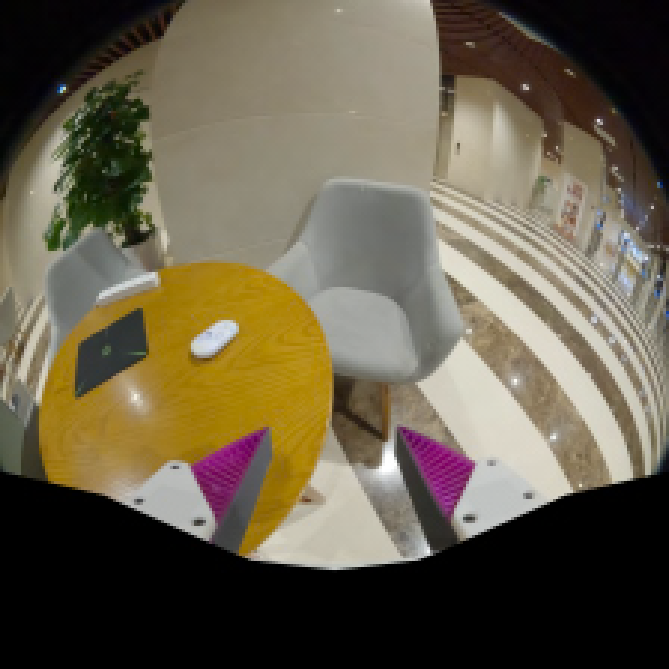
Q: What is the depth value of the spot at (437, 258) in cm? No need to be exact. Just the number.
A: 100
Q: distance from camera to the white mouse in cm? No need to be exact. Just the number.
A: 44
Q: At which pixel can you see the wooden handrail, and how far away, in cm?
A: not in view
Q: How much distance separates the camera from the round wooden table near (165, 383) in cm? No need to be exact. Just the number.
A: 39
Q: More than 200cm between the camera and the spot at (303, 270)?
A: no
